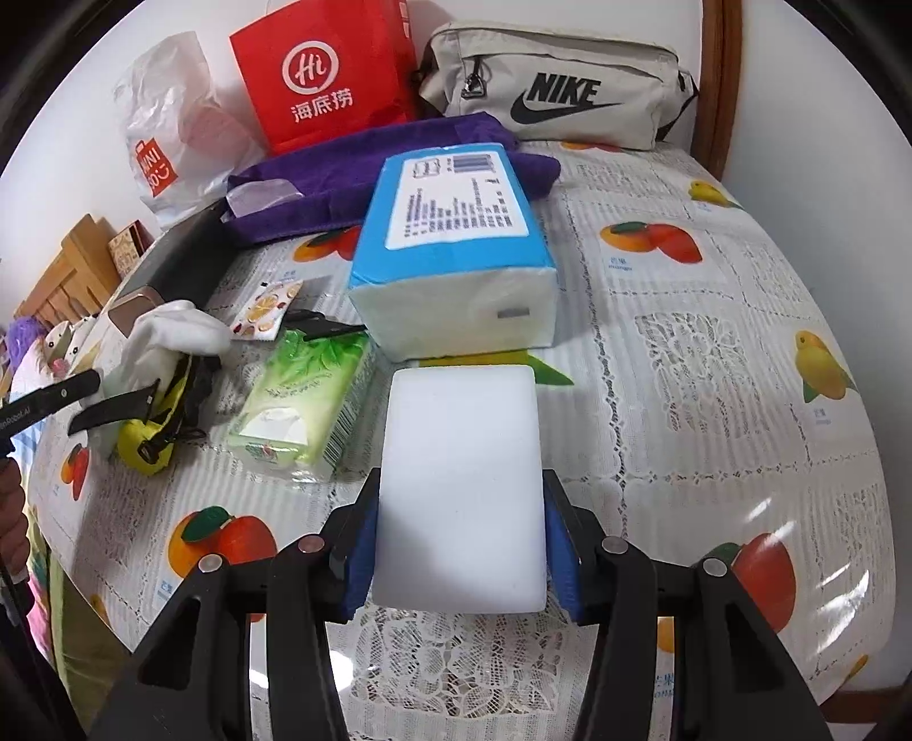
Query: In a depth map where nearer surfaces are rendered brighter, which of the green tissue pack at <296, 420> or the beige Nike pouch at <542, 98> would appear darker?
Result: The beige Nike pouch
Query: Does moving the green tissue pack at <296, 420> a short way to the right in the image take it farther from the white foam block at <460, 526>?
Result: No
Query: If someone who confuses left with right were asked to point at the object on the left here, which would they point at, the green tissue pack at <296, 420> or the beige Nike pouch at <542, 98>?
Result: The beige Nike pouch
